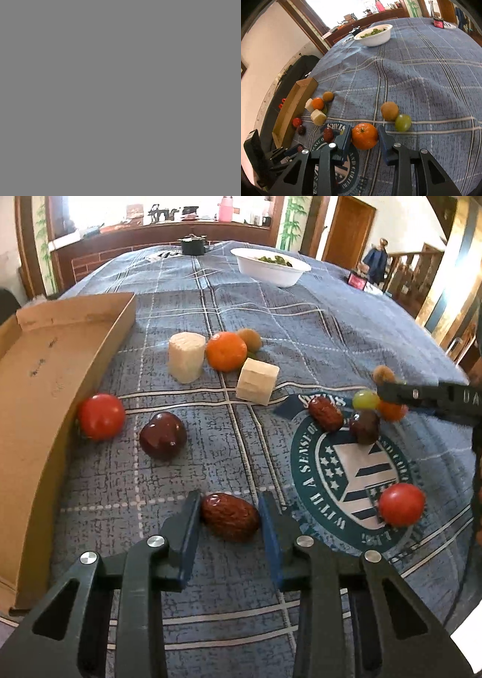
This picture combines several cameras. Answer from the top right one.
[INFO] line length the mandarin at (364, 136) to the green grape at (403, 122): 0.05 meters
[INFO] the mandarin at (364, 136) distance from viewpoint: 0.10 meters
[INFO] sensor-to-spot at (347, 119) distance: 0.17 meters
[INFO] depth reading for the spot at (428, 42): 0.19 meters
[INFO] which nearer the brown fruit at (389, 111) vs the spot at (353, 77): The brown fruit at (389, 111)
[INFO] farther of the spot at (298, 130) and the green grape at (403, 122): The spot at (298, 130)
